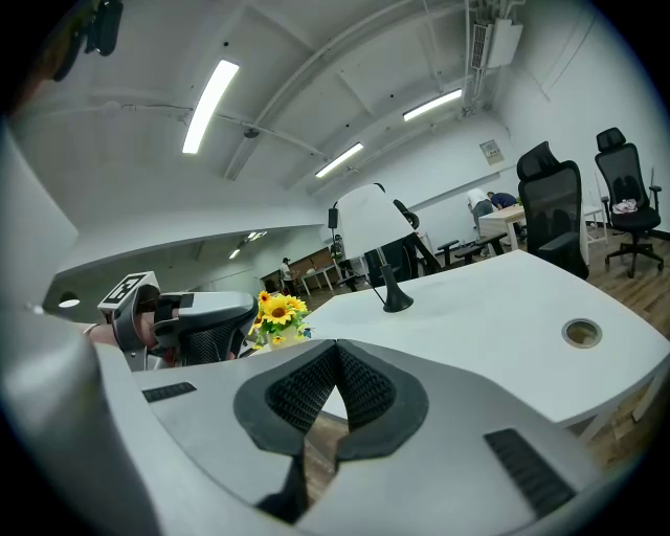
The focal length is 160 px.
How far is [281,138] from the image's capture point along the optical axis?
8.436ft

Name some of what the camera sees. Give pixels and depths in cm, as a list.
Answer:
- lamp [378, 236]: 38.7 cm

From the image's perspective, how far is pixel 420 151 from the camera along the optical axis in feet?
10.551

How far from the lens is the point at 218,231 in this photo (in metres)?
2.727

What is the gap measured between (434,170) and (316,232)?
153.07 inches

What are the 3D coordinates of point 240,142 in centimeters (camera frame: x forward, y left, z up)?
(225.1, 177.7, 220.6)

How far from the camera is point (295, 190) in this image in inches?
177.70

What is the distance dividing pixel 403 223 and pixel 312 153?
407.1cm

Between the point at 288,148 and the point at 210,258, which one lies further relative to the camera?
the point at 210,258

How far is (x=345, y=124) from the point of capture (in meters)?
2.742

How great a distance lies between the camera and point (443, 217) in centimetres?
345.7

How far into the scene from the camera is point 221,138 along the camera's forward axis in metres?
1.940

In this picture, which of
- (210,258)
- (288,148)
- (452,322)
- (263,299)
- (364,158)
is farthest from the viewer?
(210,258)

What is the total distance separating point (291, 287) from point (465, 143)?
6.519 meters

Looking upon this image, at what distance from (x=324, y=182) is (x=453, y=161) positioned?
3.551 meters

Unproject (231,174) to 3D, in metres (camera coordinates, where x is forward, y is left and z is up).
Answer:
(2.870, 2.310, 1.948)

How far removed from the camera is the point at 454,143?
8.971 ft

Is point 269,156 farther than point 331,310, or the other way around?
point 269,156
